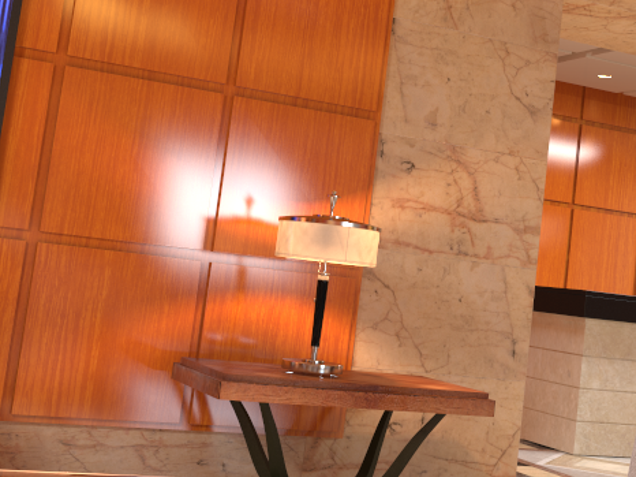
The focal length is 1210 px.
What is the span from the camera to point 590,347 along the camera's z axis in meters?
8.56

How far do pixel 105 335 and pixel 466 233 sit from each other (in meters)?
1.93

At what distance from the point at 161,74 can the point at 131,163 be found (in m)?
0.44

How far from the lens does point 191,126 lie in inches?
227

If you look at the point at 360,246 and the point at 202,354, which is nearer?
the point at 360,246

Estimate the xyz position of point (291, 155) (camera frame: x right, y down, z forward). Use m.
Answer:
(-0.13, -0.41, 5.96)

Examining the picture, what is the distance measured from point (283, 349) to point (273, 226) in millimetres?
594

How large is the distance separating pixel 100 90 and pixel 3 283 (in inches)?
37.5

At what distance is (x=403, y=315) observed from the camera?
625cm

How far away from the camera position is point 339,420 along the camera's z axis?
6076mm

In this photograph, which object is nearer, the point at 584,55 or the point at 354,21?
the point at 354,21

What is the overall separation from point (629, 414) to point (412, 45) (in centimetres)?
377

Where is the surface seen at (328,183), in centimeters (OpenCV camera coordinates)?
(5, -27, 603)

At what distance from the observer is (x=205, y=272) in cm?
583

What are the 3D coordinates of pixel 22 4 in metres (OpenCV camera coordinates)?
(-1.32, -1.05, 5.48)

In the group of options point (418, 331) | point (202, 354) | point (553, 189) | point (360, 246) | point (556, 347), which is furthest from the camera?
point (553, 189)

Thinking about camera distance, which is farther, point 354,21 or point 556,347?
point 556,347

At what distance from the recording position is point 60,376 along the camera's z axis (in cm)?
558

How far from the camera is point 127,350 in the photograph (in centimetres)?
568

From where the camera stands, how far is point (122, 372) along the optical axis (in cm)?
568

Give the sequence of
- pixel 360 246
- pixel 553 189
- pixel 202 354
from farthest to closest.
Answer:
pixel 553 189, pixel 202 354, pixel 360 246

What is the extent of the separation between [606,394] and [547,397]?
1.52 feet

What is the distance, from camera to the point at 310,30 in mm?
5982
